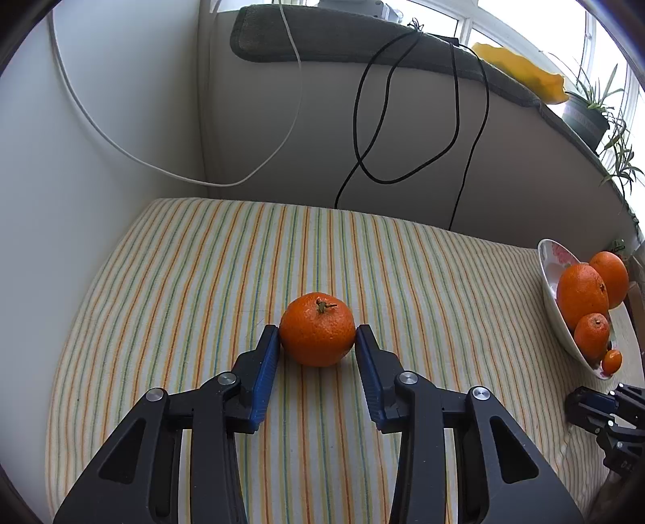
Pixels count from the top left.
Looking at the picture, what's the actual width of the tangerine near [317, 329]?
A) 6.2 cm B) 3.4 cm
B
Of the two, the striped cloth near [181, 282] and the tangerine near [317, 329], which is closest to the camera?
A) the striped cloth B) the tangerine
B
